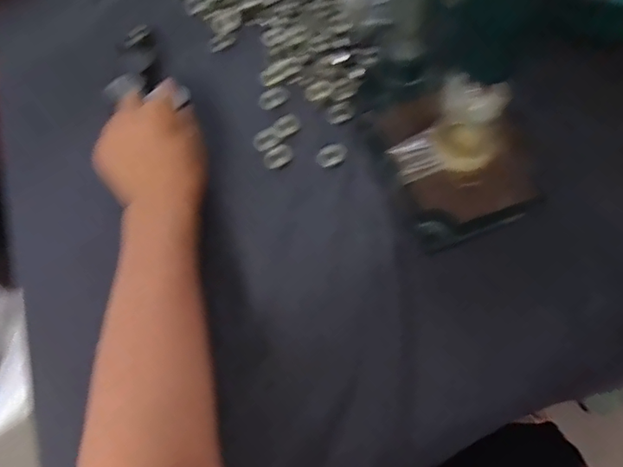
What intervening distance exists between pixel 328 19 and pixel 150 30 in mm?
185

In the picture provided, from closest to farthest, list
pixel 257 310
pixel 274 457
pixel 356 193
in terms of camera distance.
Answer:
pixel 274 457 < pixel 257 310 < pixel 356 193

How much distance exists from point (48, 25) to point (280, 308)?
407 millimetres

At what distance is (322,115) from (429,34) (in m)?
0.114

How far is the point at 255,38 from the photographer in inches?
19.97

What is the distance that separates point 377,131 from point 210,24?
0.224m

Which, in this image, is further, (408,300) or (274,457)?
(408,300)

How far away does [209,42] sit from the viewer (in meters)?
0.510

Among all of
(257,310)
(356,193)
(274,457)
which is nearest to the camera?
(274,457)

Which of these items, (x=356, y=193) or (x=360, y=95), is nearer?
(x=356, y=193)

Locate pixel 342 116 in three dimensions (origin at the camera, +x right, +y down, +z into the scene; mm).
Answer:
(28, -107, 453)

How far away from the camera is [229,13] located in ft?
1.694

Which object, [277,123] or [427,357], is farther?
[277,123]

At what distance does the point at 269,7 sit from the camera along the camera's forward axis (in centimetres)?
51.6

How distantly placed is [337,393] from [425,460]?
73 millimetres

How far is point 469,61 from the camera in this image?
17.20 inches

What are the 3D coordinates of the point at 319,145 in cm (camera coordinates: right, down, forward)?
(0.7, -7.8, 44.2)

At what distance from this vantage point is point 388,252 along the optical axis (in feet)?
1.281

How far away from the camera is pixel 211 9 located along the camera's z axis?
523mm

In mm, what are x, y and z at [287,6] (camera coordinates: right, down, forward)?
(-24, -234, 514)

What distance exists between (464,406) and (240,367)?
0.533 feet

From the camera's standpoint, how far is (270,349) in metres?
0.365

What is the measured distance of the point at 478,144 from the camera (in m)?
0.387
